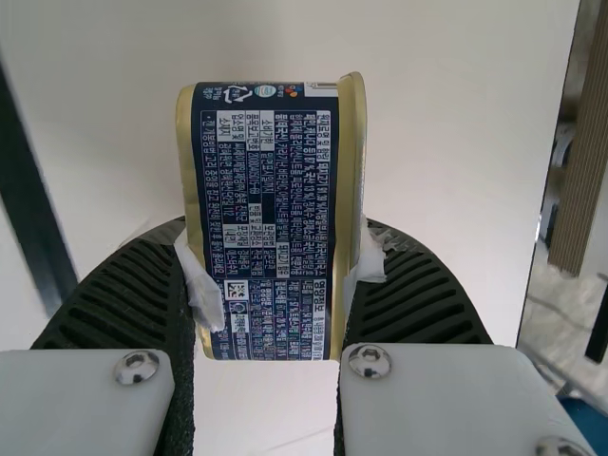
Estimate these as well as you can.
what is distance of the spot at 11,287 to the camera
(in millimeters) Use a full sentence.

The distance between the lens and the spot at 11,287 is 171 millimeters.

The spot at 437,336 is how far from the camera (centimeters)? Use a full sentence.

Measured from the camera, the spot at 437,336 is 7.5 centimeters away.

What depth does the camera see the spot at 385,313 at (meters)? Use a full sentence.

The spot at 385,313 sits 0.080 meters from the camera.

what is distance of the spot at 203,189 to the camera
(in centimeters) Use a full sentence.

The range from the camera to the spot at 203,189 is 9.6 centimeters.

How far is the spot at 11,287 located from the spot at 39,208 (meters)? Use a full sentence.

The spot at 11,287 and the spot at 39,208 are 0.041 meters apart.

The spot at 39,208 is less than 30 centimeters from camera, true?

Yep.

